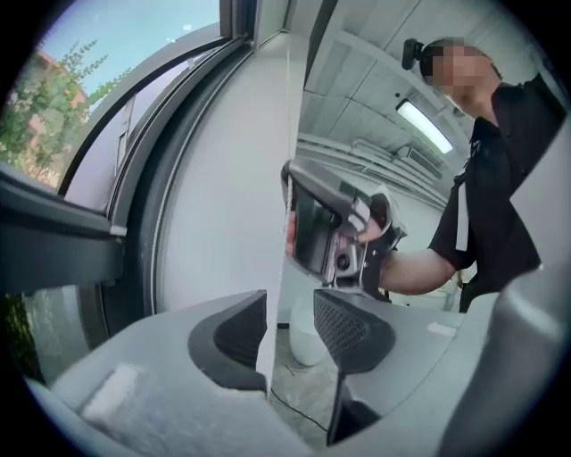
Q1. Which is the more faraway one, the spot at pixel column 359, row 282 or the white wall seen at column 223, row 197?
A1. white wall seen at column 223, row 197

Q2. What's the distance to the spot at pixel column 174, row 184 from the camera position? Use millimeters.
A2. 207

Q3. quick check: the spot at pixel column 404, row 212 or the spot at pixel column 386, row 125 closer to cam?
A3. spot at pixel column 386, row 125

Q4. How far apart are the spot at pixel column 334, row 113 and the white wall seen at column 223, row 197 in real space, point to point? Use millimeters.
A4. 1952

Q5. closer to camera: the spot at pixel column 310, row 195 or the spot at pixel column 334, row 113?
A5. spot at pixel column 310, row 195

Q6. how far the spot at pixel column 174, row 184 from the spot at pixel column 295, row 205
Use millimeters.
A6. 235

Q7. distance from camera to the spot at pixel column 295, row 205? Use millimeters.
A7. 155

